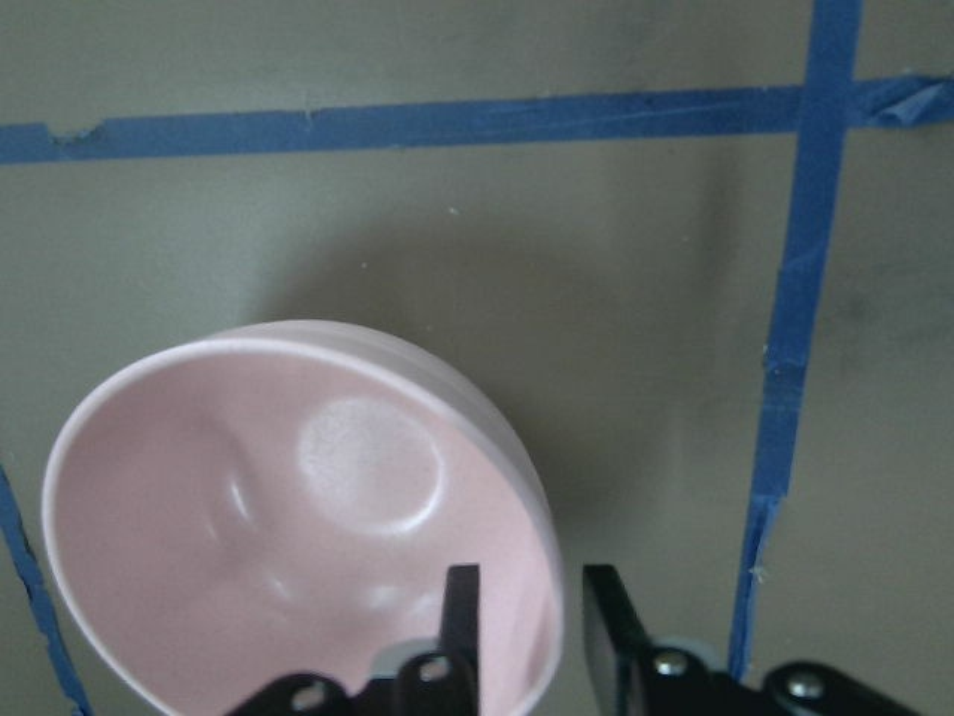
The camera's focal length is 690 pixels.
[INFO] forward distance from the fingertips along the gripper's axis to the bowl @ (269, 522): 4.2 centimetres
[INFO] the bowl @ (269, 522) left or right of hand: Left
